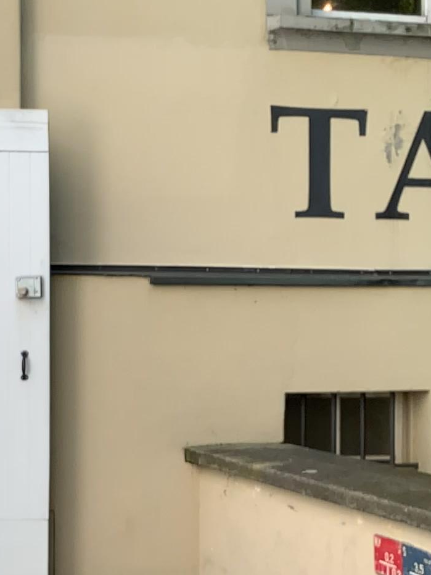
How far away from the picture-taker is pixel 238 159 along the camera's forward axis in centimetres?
430

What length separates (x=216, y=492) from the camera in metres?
3.95

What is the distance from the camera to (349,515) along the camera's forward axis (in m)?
3.00

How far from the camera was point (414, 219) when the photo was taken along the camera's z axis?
446 centimetres

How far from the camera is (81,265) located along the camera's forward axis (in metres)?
4.06

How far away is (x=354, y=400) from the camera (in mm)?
4274

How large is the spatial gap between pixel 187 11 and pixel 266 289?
1240 mm

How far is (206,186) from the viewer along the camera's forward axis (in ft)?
14.0

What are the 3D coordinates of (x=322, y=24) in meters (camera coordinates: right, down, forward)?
(0.47, -1.16, 4.39)

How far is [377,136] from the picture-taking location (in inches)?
175

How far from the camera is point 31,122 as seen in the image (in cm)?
386

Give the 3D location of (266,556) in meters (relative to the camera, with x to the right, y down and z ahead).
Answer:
(0.18, 0.97, 3.53)

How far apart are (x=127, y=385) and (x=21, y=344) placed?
1.62 ft

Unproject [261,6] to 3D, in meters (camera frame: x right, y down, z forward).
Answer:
(0.20, -1.23, 4.35)
